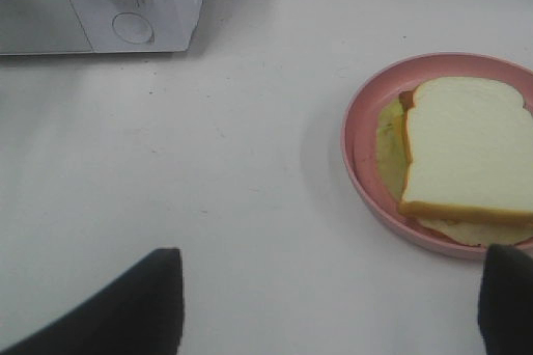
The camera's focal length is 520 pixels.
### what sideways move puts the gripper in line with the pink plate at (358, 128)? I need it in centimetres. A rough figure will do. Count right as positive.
+3

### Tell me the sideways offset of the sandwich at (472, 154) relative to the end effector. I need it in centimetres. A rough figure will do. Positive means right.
+11

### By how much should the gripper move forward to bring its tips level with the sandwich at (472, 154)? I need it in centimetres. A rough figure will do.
25

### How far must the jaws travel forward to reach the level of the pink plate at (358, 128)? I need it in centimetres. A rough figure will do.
32

